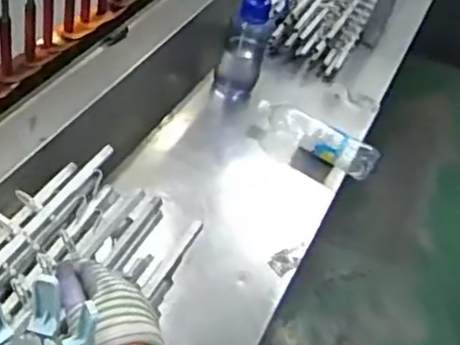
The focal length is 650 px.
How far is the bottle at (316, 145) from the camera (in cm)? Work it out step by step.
Endpoints: (256, 120), (379, 161)
Real size ≈ 25.0 cm
Size in the image = √((379 − 256)² + (161 − 120)²) = 130 px
Depth = focal length × real size ÷ size in the image = 650 × 25.0 ÷ 130 = 125.0 cm
